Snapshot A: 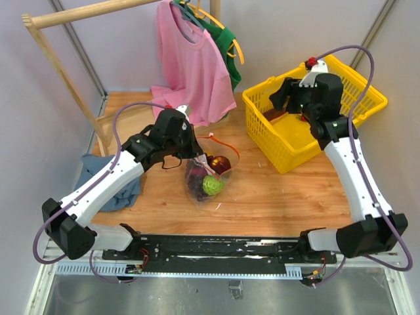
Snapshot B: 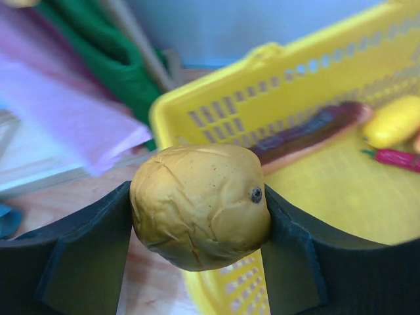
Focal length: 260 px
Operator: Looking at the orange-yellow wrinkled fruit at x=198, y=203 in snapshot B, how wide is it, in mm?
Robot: Roughly 61 millimeters
